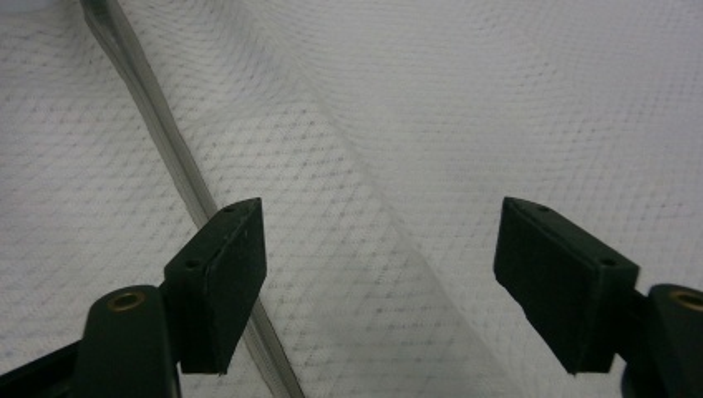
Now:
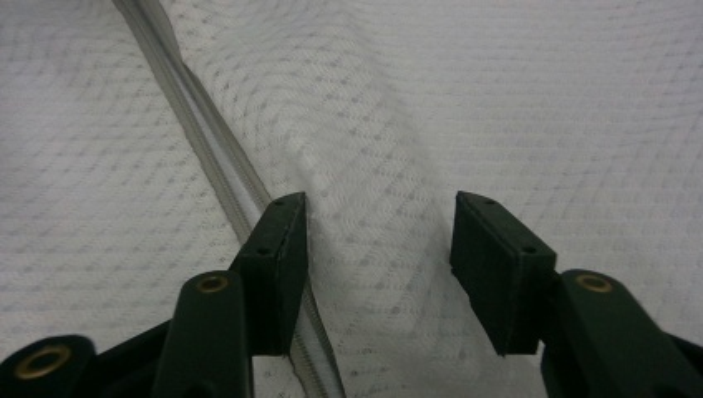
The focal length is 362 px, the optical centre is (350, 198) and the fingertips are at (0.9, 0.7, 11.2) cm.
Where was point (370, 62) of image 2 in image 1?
[335, 123]
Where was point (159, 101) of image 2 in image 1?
[153, 155]
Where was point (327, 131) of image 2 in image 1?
[295, 183]
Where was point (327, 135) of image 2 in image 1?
[295, 186]
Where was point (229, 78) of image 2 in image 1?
[219, 137]
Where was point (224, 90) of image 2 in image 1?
[215, 146]
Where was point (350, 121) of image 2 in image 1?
[319, 171]
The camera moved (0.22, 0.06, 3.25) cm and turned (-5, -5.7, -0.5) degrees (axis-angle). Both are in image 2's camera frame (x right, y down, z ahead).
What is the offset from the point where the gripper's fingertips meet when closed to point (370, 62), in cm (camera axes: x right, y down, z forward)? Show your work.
Same point in image 1: (335, 123)
Lens distortion: small
Without the rotation = (335, 123) rotated by (5, 5.7, 0.5) degrees = (372, 89)
Shift in y = 89 - 62 = 27 px
Pixels from centre = 89 - 198 = -109 px
Depth = (focal length · move down - pixels from centre · move ahead) / shift = (362 · 0.06 - (-109) · 3.25) / 27 = (21.72 - (-354.25)) / 27 = 375.97 / 27 = 13.9 cm
Right of the camera = (x - centre x) · depth / focal length = (370 - 350) · 13.9 / 362 = 0.8 cm
Down from the camera = (y - centre y) · depth / focal length = (62 - 198) · 13.9 / 362 = -5.2 cm
From the fingertips = (right, down, depth) - fingertips = (0.8, -5.2, 13.9) - (0.9, 0.7, 11.2) = (-0.1, -5.9, 2.7) cm
Would the fingertips close on that exact spot? no
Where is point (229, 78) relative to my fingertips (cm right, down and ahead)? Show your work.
Same point in image 1: (219, 137)
Lens distortion: small
Without the rotation = (219, 137) rotated by (5, 5.7, 0.5) degrees = (257, 105)
Shift in x = 257 - 229 = 28 px
Pixels from centre = 257 - 350 = -93 px
Depth = (focal length · move right - pixels from centre · move ahead) / shift = (362 · 0.22 - (-93) · 3.25) / 28 = (79.64 - (-302.25)) / 28 = 381.89 / 28 = 13.6 cm
Right of the camera = (x - centre x) · depth / focal length = (229 - 350) · 13.6 / 362 = -4.5 cm
Down from the camera = (y - centre y) · depth / focal length = (78 - 198) · 13.6 / 362 = -4.5 cm
From the fingertips = (right, down, depth) - fingertips = (-4.5, -4.5, 13.6) - (0.9, 0.7, 11.2) = (-5.4, -5.2, 2.4) cm
Would the fingertips close on that exact spot? no
